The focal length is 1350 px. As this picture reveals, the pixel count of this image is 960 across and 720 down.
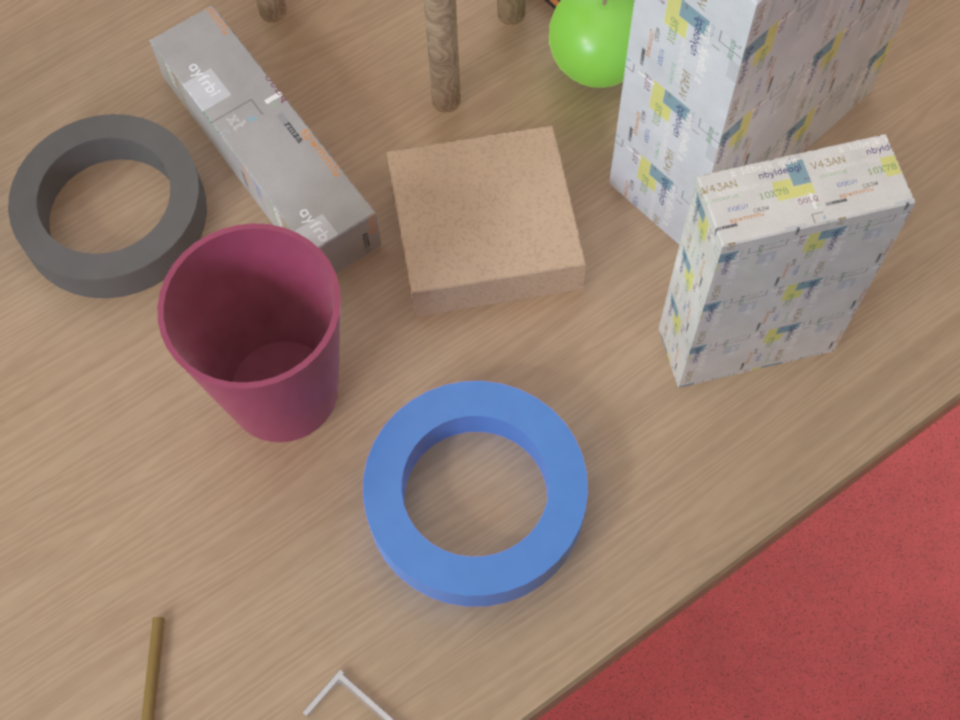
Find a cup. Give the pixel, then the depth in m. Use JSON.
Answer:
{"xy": [257, 327], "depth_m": 0.734}

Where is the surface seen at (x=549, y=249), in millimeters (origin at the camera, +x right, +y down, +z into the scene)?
(38, -61, 741)

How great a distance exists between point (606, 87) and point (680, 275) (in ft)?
0.623

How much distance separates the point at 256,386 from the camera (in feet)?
2.056

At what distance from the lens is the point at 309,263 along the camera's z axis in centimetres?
66.9

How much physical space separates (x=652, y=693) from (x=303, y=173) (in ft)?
2.348

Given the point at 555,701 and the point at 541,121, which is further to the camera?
the point at 541,121

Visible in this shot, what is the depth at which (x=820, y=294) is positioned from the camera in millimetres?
668

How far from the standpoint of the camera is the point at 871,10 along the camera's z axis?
0.697 metres

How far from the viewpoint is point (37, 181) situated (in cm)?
77.2

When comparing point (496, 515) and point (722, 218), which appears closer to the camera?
point (722, 218)

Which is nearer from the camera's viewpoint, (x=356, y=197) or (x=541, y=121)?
(x=356, y=197)

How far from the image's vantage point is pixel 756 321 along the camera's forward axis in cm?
68.0

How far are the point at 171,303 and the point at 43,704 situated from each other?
21.3 centimetres

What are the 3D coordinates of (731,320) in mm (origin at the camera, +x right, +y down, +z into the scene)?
(125, -20, 670)

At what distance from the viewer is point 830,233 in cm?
60.6

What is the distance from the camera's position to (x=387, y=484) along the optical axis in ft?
2.284

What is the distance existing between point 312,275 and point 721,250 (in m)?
0.207
